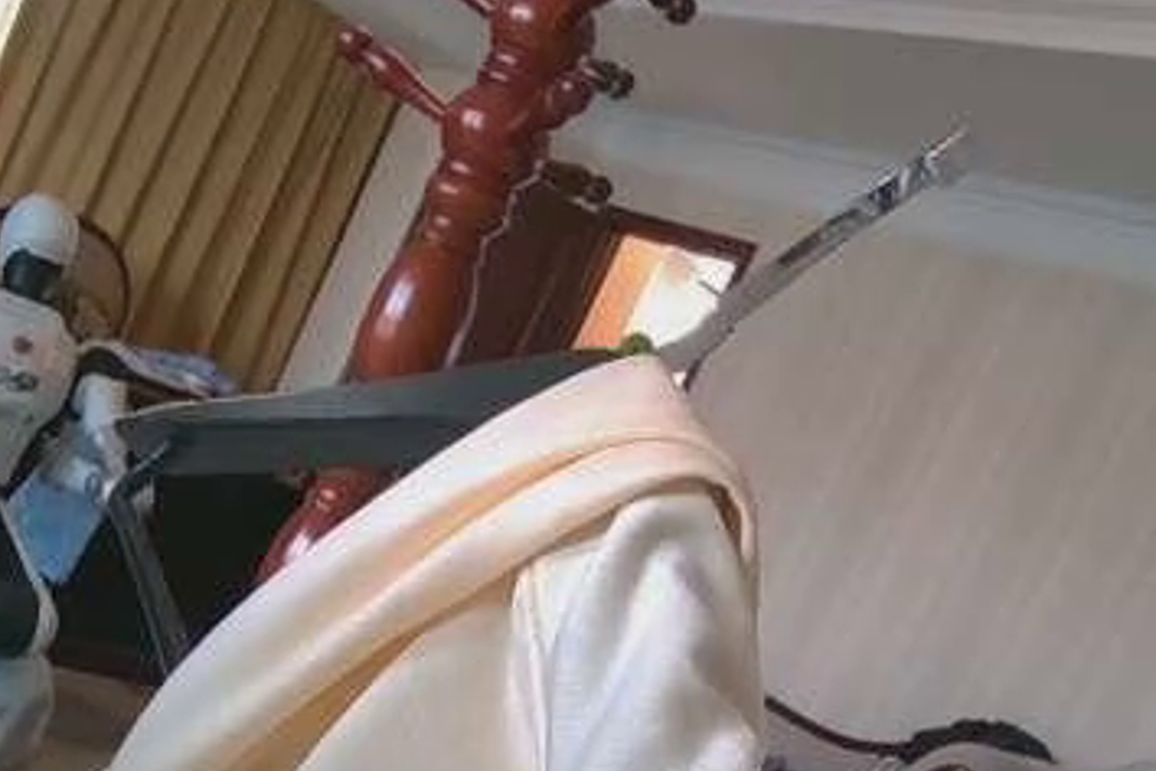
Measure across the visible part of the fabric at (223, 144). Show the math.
Actual size ≈ 144.1 cm
Opposite edges: (7, 48), (353, 202)
Size in the image = √((353 - 7)² + (202 - 48)²) = 379 px
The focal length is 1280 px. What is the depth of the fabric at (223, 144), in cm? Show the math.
Depth = focal length · actual size / size in the image = 1280 · 144.1 / 379 = 486.7 cm
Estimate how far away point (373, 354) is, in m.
1.031
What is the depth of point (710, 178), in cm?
522.6
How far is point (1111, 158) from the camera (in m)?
3.589
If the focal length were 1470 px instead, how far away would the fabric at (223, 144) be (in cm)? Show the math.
Depth = focal length · actual size / size in the image = 1470 · 144.1 / 379 = 558.9 cm
